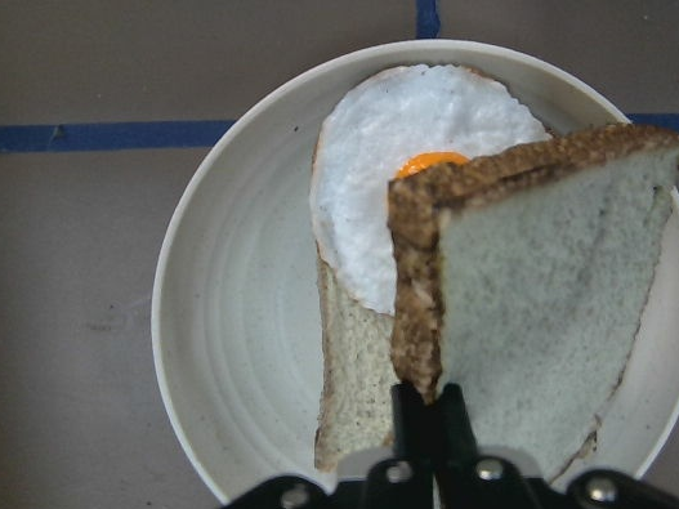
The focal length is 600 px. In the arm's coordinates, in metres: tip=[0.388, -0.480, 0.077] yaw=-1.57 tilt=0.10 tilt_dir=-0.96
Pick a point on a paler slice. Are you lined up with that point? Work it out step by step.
Paler slice: pixel (347, 401)
Going straight down, the gripper lands at: (401, 359)
Error right in the picture ≈ -0.020 m
Error up in the picture ≈ -0.015 m
Picture right, in the arm's axes = (cos(yaw), sin(yaw)) = (cos(-1.57), sin(-1.57)) = (0.001, -1.000)
Picture up, in the arm's axes = (-sin(yaw), cos(yaw)) = (1.000, 0.001)
Move = error right × picture right + error up × picture up = -0.020 × (0.001, -1.000) + (-0.015) × (1.000, 0.001) = (-0.015, 0.020) m
Goal = tip + move = (0.388, -0.480) + (-0.015, 0.020) = (0.373, -0.460) m
Length of the move = √((-0.015)² + 0.020²) = 0.025 m
Lined up (within 0.02 m)? 0.025 ≥ 0.02, so no
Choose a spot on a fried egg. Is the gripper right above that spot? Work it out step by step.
Fried egg: pixel (405, 141)
Going straight down, the gripper lands at: (401, 359)
Error right in the picture ≈ 0.001 m
Error up in the picture ≈ 0.079 m
Picture right, in the arm's axes = (cos(yaw), sin(yaw)) = (cos(-1.57), sin(-1.57)) = (0.001, -1.000)
Picture up, in the arm's axes = (-sin(yaw), cos(yaw)) = (1.000, 0.001)
Move = error right × picture right + error up × picture up = 0.001 × (0.001, -1.000) + 0.079 × (1.000, 0.001) = (0.079, -0.001) m
Goal = tip + move = (0.388, -0.480) + (0.079, -0.001) = (0.467, -0.481) m
Length of the move = √(0.079² + (-0.001)²) = 0.079 m
Lined up (within 0.02 m)? 0.079 ≥ 0.02, so no
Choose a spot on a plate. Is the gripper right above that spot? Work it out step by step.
Plate: pixel (213, 324)
Going straight down, the gripper lands at: (401, 359)
Error right in the picture ≈ -0.069 m
Error up in the picture ≈ 0.014 m
Picture right, in the arm's axes = (cos(yaw), sin(yaw)) = (cos(-1.57), sin(-1.57)) = (0.001, -1.000)
Picture up, in the arm's axes = (-sin(yaw), cos(yaw)) = (1.000, 0.001)
Move = error right × picture right + error up × picture up = -0.069 × (0.001, -1.000) + 0.014 × (1.000, 0.001) = (0.014, 0.069) m
Goal = tip + move = (0.388, -0.480) + (0.014, 0.069) = (0.402, -0.411) m
Length of the move = √(0.014² + 0.069²) = 0.070 m
Lined up (within 0.02 m)? 0.070 ≥ 0.02, so no
